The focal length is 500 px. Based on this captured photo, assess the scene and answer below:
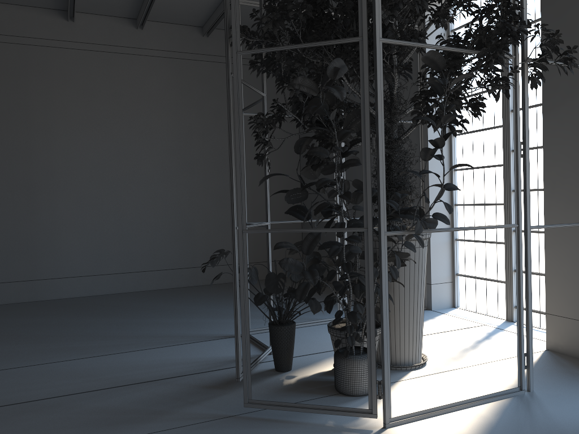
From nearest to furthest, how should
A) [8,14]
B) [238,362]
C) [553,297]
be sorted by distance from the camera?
[238,362] → [553,297] → [8,14]

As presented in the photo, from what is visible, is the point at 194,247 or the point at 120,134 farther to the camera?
the point at 194,247

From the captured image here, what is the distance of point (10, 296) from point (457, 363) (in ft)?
20.6

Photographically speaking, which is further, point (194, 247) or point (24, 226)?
point (194, 247)

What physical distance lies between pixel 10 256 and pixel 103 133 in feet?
7.43

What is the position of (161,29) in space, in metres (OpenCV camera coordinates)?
(-2.07, -3.03, 8.11)

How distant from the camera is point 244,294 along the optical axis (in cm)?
311

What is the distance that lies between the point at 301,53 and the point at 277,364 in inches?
92.7

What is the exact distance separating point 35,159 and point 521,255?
6.73 m

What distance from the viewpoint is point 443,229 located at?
3.09 metres

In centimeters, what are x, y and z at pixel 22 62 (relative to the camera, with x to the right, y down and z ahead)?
(-389, -225, 730)

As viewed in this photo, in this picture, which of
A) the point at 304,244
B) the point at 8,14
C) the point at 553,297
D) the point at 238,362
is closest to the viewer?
the point at 304,244

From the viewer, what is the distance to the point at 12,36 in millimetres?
7241

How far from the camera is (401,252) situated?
10.6ft

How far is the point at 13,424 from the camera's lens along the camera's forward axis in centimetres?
313

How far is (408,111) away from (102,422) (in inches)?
124

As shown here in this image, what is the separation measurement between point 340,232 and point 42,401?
7.85ft

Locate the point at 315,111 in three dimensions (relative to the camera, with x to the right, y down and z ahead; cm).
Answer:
(14, -57, 272)

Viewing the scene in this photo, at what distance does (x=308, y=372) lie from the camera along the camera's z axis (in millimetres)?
3934

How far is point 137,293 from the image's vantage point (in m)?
7.87

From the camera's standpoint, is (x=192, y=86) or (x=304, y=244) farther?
(x=192, y=86)

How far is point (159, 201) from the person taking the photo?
812cm

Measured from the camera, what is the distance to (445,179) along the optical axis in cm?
606
